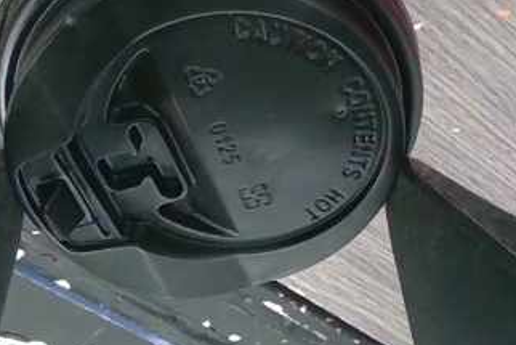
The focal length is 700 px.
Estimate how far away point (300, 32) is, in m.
0.121
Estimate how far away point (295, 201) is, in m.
0.140
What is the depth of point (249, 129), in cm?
13.1
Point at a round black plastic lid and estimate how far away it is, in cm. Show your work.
Pixel: (204, 68)
Edges: (5, 145), (413, 38)
Size in pixels = sqrt((413 - 5)^2 + (145 - 38)^2) = 422 px
Real size: about 8.0 cm
Distance = focal length * real size / size in pixels = 700 * 8.0 / 422 = 13.3 cm
